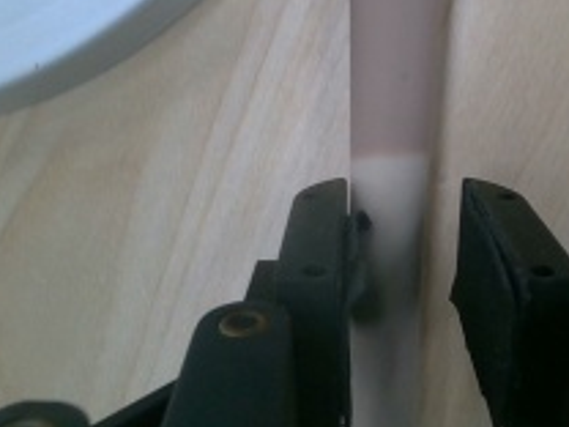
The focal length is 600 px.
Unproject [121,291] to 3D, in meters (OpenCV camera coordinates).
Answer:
(-0.035, 0.017, 0.133)

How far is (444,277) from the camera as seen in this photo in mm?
99

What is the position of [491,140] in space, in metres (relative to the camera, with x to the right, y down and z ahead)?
(0.042, -0.015, 0.116)

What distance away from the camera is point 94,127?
0.14m

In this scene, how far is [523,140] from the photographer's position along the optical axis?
0.11 metres

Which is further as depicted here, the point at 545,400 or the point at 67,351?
the point at 67,351

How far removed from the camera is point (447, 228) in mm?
102

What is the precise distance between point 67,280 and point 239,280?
39 mm

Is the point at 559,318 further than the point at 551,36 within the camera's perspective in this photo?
No

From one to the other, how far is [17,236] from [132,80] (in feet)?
0.14

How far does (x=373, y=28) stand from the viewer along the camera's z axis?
108 mm

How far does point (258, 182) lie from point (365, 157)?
2.8cm

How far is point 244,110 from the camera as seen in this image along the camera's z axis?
12.8 centimetres

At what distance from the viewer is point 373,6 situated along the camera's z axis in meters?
0.11

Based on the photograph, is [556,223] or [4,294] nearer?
[556,223]

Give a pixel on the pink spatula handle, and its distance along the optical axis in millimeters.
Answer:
[400,69], 107 millimeters

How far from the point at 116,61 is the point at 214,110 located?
0.03 meters

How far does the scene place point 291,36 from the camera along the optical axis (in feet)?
0.41
